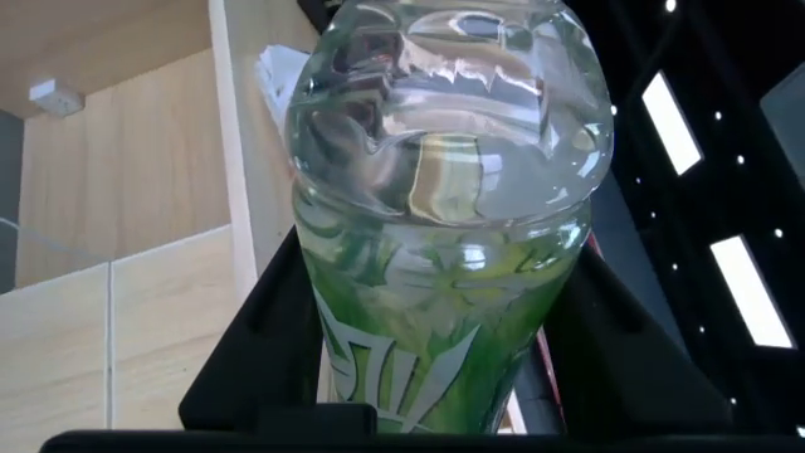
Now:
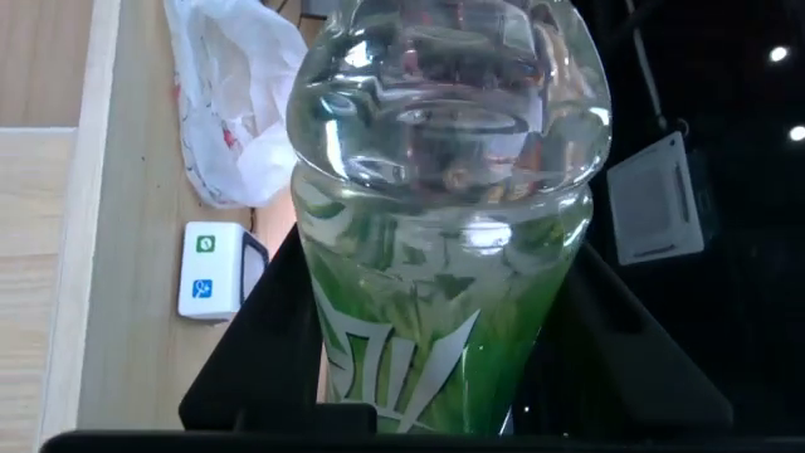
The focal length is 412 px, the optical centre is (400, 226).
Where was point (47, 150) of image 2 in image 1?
[215, 246]
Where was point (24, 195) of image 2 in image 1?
[208, 284]
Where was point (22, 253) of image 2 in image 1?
[215, 328]
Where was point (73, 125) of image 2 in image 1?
[227, 222]
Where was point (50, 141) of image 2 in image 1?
[215, 239]
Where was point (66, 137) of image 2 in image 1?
[224, 233]
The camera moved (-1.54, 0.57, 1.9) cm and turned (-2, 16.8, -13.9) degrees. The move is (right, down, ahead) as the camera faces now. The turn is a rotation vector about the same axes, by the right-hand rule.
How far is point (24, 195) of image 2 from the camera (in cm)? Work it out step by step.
Same point in image 1: (208, 284)
Lens distortion: small
With the camera's turn undone = (208, 284) rotated by (2, -16.8, 13.9) degrees = (25, 206)
Parallax in y = 206 - 195 = 11 px
Pixels from centre = 206 - 226 = -20 px
Depth = (focal length * move down - pixels from centre * move ahead) / parallax = (412 * 0.57 - (-20) * 1.9) / 11 = (234.84 - (-38)) / 11 = 272.84 / 11 = 24.8 cm
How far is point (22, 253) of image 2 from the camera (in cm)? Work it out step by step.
Same point in image 1: (215, 328)
Lens distortion: small
With the camera's turn undone = (215, 328) rotated by (2, -16.8, 13.9) degrees = (22, 259)
Parallax in y = 259 - 253 = 6 px, too small to triangulate
Estimated depth ≈ 23.7 cm
